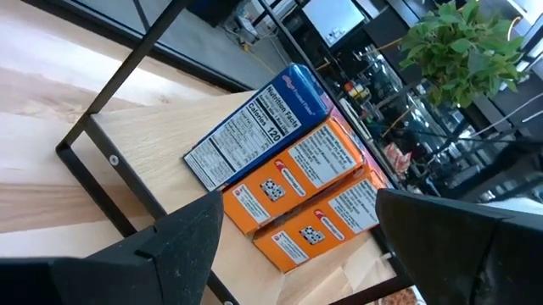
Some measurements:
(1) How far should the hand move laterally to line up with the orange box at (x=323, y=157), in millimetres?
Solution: 23 millimetres to the right
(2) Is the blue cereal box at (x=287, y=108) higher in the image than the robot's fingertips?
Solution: yes
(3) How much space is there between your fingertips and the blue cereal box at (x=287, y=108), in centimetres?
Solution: 8.6 centimetres
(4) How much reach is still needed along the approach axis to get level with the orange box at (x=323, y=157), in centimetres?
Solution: 7.8 centimetres
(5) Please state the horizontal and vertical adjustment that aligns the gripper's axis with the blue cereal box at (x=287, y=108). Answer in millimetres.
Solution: 2 millimetres to the left, then 21 millimetres up
